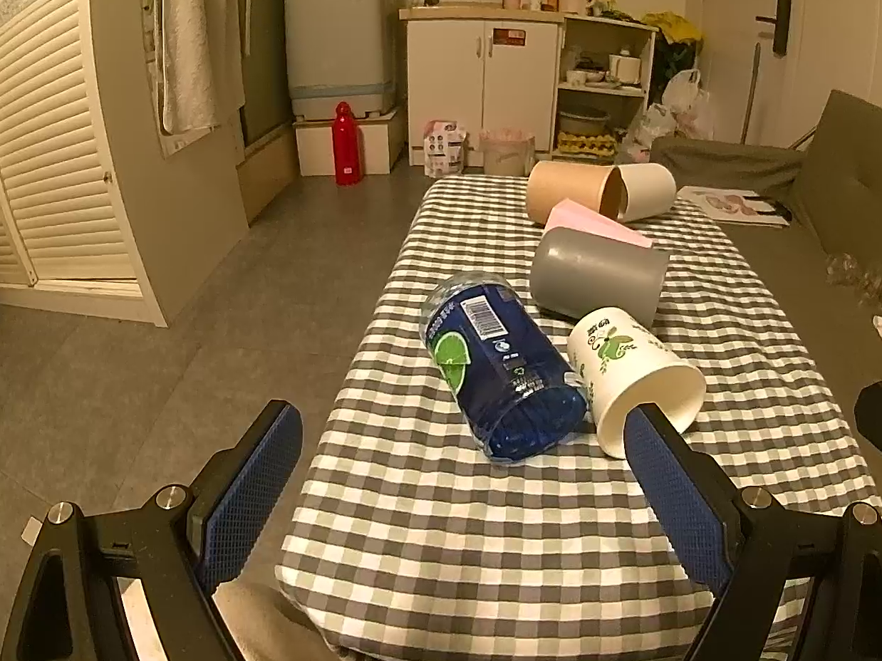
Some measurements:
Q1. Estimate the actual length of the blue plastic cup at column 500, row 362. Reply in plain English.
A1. Estimated 122mm.

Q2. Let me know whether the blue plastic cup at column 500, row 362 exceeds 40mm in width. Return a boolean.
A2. true

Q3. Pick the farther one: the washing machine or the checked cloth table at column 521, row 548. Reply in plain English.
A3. I think the washing machine.

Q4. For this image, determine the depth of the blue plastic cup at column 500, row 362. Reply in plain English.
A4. Roughly 225mm from the viewpoint.

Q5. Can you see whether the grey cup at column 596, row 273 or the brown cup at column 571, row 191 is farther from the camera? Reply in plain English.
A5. The brown cup, I'd say.

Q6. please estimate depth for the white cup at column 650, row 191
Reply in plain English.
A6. The white cup at column 650, row 191 sits about 487mm away.

